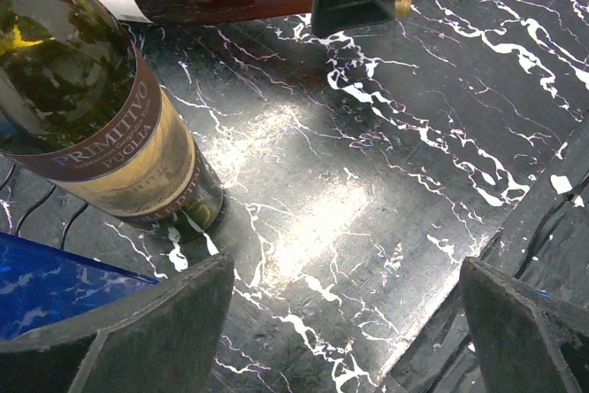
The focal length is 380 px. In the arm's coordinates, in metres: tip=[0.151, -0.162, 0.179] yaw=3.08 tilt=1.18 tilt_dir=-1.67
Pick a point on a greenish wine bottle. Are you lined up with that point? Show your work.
Greenish wine bottle: pixel (83, 121)
Where the gripper would land if lowered straight down: (330, 299)
Offset right in the image ~ -0.104 m
Offset up in the image ~ 0.053 m
Image right, in the arm's axes = (cos(yaw), sin(yaw)) = (cos(3.08), sin(3.08)) = (-0.998, 0.062)
Image up, in the arm's axes = (-sin(yaw), cos(yaw)) = (-0.062, -0.998)
Move = offset right * image right + offset up * image up = -0.104 * (-0.998, 0.062) + 0.053 * (-0.062, -0.998) = (0.101, -0.059) m
Target = tip + move = (0.151, -0.162) + (0.101, -0.059) = (0.252, -0.221) m
Distance to move = sqrt(0.101**2 + (-0.059)**2) = 0.117 m
Lined up (within 0.02 m)? 0.117 >= 0.02, so no
